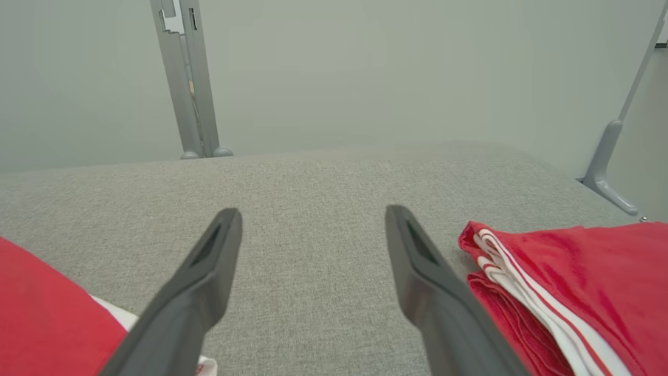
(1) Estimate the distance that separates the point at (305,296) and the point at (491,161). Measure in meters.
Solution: Roughly 0.300 m
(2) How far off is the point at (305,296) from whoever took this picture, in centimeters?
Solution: Roughly 23.9 cm
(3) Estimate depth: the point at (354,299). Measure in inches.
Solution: Roughly 9.5 in
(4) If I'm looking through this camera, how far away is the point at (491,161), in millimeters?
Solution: Roughly 439 mm
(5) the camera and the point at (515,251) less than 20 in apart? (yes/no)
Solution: Yes
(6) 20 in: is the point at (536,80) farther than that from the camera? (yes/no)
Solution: Yes
